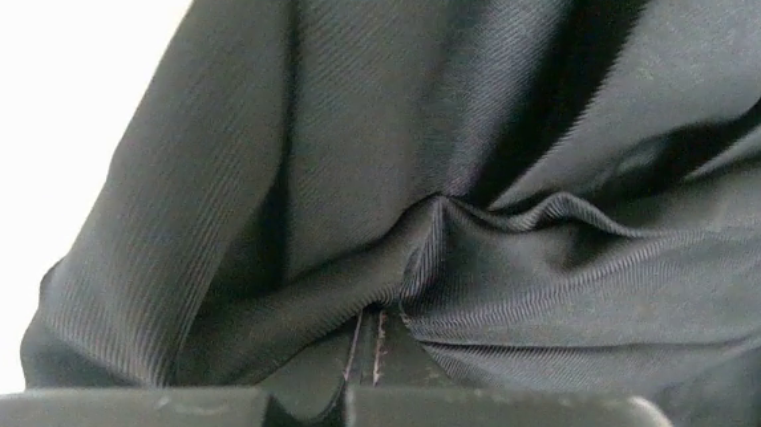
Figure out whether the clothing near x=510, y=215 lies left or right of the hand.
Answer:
Should be right.
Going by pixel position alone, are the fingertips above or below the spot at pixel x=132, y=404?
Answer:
The fingertips appear above the spot at pixel x=132, y=404 in the shot.
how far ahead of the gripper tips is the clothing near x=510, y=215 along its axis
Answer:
1.3 centimetres more.
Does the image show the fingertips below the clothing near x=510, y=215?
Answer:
Yes.
